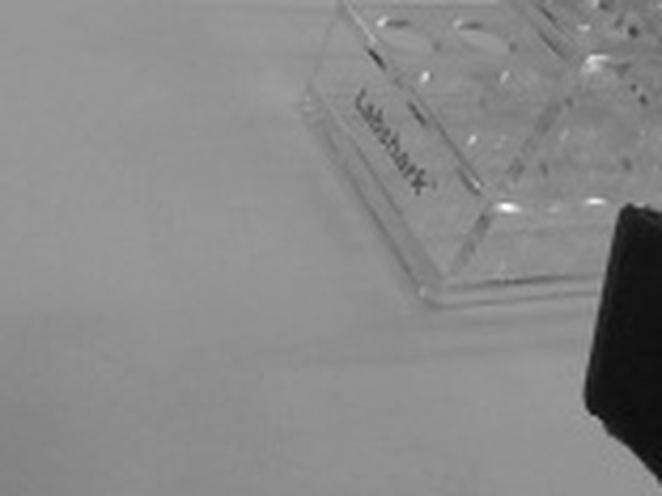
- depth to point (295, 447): 18.8 centimeters.
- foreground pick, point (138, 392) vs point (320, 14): Point (138, 392).
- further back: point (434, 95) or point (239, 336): Point (434, 95).
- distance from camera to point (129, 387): 18.3 centimeters.
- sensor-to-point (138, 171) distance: 23.1 centimeters.
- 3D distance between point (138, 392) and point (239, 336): 2.9 centimeters.
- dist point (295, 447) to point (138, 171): 8.4 centimeters.
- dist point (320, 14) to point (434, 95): 9.1 centimeters.
